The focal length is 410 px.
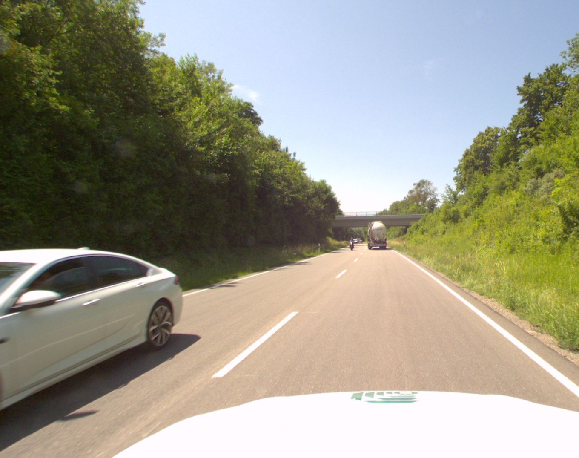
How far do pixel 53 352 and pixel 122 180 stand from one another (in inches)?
588

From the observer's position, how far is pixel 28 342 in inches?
173

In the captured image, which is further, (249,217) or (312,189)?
(312,189)

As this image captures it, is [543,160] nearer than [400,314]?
No

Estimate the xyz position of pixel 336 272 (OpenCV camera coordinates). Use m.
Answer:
(2.32, 1.99, 19.18)

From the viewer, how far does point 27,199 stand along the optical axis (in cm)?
1425

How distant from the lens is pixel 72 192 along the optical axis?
51.4ft

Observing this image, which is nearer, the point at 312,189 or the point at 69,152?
the point at 69,152

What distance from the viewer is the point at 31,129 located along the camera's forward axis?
1438 cm

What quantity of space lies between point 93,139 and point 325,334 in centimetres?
1398

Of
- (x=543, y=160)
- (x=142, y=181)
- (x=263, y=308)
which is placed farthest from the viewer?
(x=543, y=160)

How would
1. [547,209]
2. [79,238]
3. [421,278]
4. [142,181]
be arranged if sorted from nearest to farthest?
[421,278] → [79,238] → [142,181] → [547,209]

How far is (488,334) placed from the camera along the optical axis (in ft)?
19.3

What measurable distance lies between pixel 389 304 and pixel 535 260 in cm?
1138

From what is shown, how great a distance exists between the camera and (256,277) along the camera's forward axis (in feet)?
59.1

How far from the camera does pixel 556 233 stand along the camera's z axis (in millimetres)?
16416

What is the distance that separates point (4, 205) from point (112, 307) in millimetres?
10007

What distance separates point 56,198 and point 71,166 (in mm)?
1178

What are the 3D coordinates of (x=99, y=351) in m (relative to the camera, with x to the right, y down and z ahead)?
(-2.00, 1.33, 5.10)

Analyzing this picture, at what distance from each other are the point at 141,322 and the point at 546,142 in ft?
139

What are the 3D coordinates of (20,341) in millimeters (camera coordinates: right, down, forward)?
(-2414, 1036, 4480)

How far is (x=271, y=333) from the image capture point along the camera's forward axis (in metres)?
6.81

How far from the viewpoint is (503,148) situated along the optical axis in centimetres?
5007
